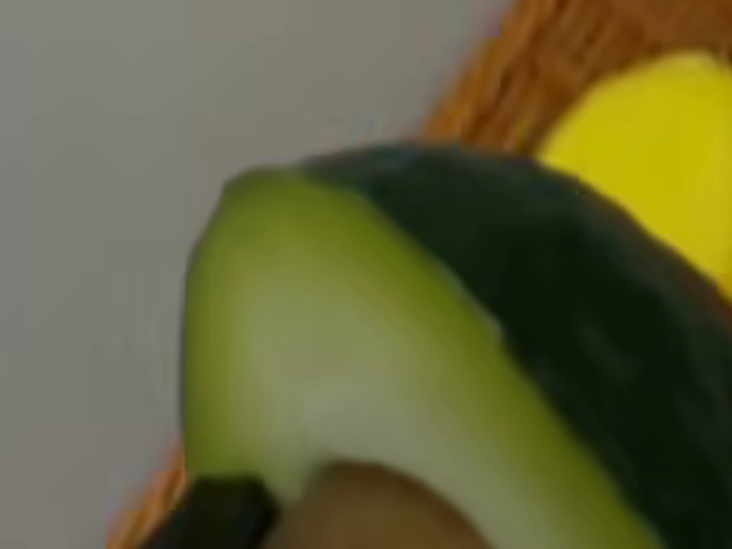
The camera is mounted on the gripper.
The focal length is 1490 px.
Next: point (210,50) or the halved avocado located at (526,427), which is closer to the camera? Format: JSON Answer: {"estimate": "halved avocado located at (526,427)"}
